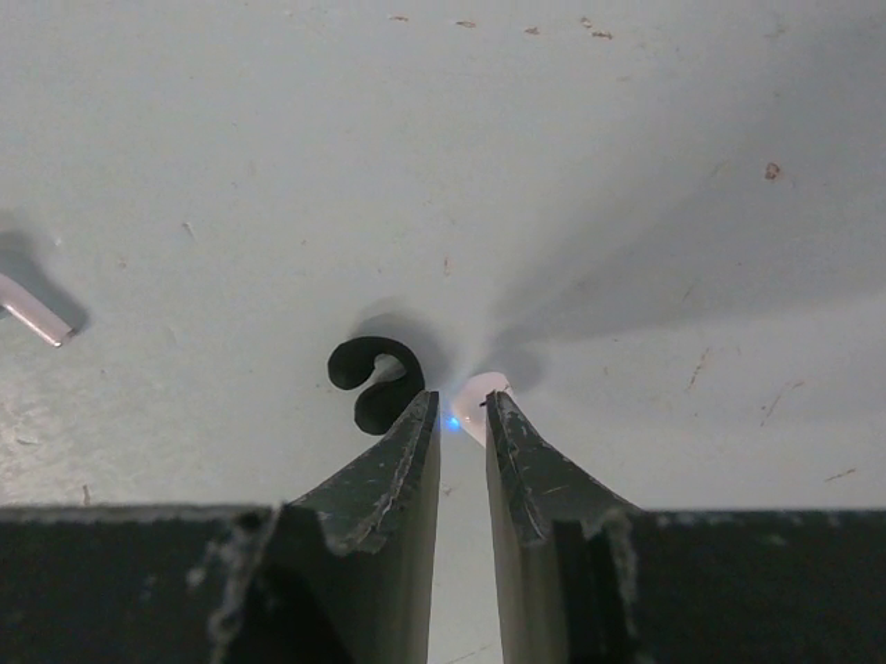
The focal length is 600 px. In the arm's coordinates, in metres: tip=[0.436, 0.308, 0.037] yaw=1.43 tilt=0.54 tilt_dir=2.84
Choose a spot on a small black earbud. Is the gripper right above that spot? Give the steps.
Small black earbud: at (388, 394)
Where the gripper would land: (456, 372)
Offset right in the image ~ -0.020 m
Offset up in the image ~ -0.004 m
Image right, in the arm's axes = (cos(yaw), sin(yaw)) = (cos(1.43), sin(1.43)) = (0.140, 0.990)
Image up, in the arm's axes = (-sin(yaw), cos(yaw)) = (-0.990, 0.140)
Move = offset right * image right + offset up * image up = -0.020 * (0.140, 0.990) + (-0.004) * (-0.990, 0.140) = (0.001, -0.020) m
Goal = tip + move = (0.436, 0.308) + (0.001, -0.020) = (0.437, 0.288) m
Distance to move = sqrt(0.001**2 + (-0.020)**2) = 0.02002 m
Lined up (within 0.02 m)? 0.02002 >= 0.02, so no
